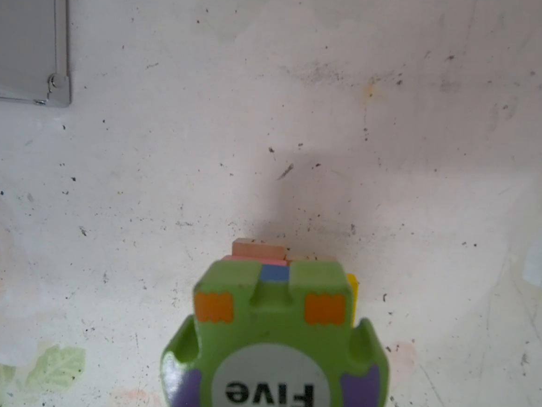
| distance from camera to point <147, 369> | 201 millimetres |
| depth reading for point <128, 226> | 197 millimetres |
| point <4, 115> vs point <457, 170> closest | Point <457, 170> |
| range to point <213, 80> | 187 millimetres |
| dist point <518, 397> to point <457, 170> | 133 millimetres |
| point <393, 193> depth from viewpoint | 177 millimetres |
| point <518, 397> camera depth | 173 millimetres |
